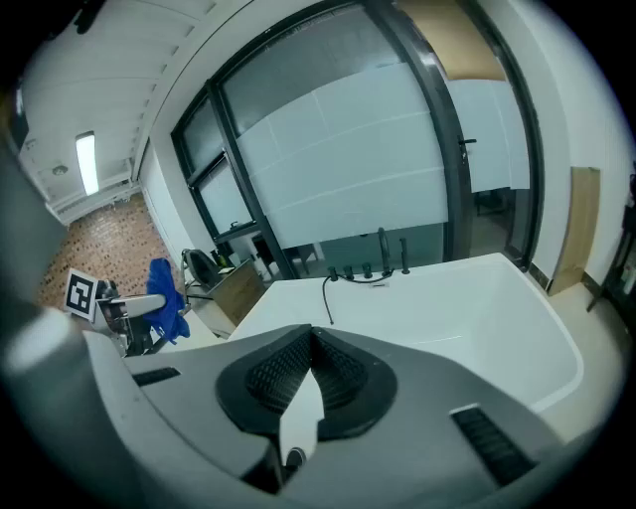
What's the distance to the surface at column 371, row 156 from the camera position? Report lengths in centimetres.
It's about 88.3 centimetres away.
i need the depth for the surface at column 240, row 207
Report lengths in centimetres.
139.6 centimetres, roughly.
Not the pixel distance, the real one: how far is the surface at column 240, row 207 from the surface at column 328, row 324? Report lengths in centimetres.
That's roughly 134.8 centimetres.
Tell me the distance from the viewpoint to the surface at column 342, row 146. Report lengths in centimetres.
Roughly 90.6 centimetres.
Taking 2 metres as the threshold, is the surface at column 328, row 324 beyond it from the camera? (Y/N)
N
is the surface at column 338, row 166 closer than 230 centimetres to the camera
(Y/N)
Y
